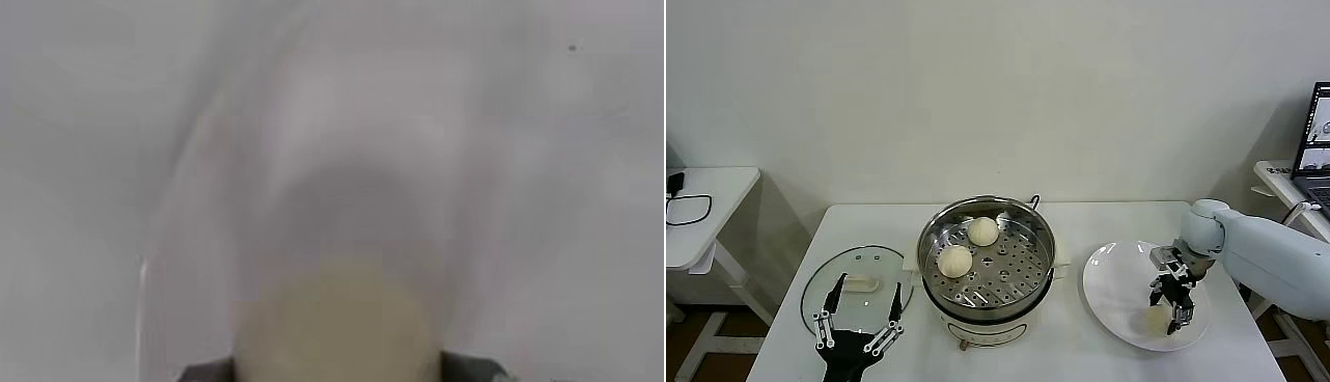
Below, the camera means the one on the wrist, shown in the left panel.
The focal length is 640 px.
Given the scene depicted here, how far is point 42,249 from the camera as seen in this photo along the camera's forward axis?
262 millimetres

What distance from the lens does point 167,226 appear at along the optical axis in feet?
0.756

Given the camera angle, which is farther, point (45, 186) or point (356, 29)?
point (45, 186)

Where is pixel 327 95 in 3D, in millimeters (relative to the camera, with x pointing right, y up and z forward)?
(-2, 34, 234)

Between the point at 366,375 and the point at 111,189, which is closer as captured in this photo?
the point at 366,375

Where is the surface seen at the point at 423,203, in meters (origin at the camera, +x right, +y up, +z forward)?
(0.034, -0.005, 0.240)

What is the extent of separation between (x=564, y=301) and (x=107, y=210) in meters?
0.183

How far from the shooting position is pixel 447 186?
0.784ft

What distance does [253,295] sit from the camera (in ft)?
0.788

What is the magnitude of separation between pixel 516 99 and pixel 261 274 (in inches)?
4.51

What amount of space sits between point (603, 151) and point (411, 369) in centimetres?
10.5

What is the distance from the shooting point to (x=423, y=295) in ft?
0.784

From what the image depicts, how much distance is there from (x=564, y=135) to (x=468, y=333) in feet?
0.265

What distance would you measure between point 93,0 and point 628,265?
23.4 cm

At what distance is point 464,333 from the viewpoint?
0.237m

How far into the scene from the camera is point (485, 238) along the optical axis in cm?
23.8

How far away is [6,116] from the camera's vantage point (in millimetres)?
267

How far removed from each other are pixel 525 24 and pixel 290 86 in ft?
0.284

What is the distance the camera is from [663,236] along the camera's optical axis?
9.08 inches

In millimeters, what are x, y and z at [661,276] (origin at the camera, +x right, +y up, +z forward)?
(120, -31, 230)
